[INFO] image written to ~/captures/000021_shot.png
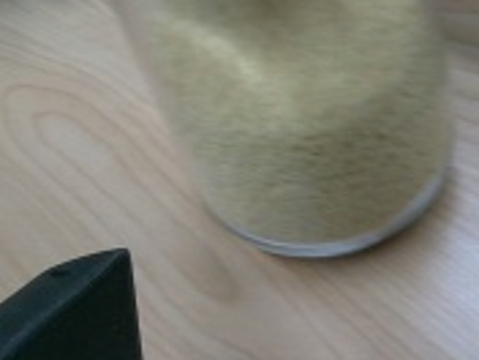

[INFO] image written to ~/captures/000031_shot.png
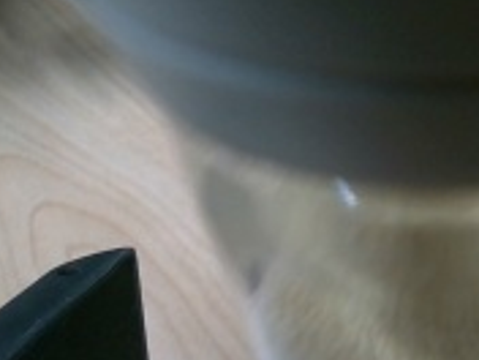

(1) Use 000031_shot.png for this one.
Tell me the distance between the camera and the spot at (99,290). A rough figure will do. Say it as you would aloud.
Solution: eight centimetres
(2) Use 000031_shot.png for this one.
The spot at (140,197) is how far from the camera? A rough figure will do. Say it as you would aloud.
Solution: sixteen centimetres
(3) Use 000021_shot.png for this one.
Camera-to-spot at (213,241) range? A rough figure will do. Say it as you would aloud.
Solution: seventeen centimetres
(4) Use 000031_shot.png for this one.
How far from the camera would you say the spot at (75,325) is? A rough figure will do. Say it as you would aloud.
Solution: eight centimetres
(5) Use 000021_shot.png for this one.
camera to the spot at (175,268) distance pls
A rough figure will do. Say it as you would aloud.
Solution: seventeen centimetres
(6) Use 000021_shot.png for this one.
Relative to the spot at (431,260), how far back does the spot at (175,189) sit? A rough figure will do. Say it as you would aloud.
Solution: three centimetres
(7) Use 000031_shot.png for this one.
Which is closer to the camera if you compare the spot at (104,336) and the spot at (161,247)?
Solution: the spot at (104,336)
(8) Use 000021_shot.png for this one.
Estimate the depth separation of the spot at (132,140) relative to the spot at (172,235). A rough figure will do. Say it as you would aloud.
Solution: three centimetres
